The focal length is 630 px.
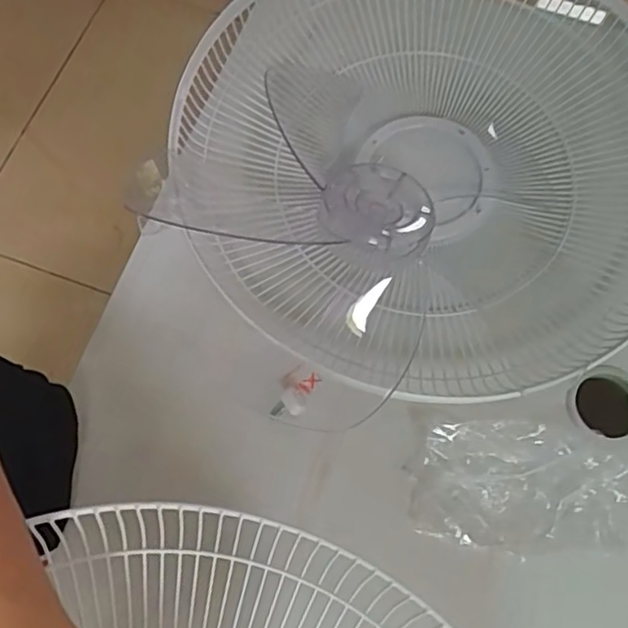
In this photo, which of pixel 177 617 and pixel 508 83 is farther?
pixel 508 83

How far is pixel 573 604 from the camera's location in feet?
1.58

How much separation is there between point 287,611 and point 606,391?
36.8 cm

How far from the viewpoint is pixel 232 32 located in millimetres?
583

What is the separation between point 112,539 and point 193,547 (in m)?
0.04

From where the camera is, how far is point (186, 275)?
1.740 feet

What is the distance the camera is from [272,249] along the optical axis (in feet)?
1.84

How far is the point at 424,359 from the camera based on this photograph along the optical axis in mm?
532

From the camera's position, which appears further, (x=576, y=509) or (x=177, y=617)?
(x=576, y=509)

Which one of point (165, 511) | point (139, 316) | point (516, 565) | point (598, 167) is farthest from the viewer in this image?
point (598, 167)

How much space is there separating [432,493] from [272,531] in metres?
0.21

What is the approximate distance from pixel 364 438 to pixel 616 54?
0.45 m

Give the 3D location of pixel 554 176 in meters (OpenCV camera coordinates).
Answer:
(0.235, -0.133, 0.620)

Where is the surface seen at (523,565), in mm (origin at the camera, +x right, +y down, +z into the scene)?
(164, 197, 485)

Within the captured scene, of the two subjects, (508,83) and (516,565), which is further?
(508,83)

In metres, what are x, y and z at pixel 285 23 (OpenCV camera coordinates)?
(-0.028, -0.286, 0.630)

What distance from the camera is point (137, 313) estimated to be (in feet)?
1.79

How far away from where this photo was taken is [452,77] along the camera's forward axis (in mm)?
679

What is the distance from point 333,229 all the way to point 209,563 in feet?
0.87

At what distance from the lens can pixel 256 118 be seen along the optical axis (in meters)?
0.56

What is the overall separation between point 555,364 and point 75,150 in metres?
1.49

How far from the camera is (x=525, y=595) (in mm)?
480

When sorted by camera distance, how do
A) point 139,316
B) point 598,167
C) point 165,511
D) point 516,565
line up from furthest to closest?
point 598,167
point 139,316
point 516,565
point 165,511
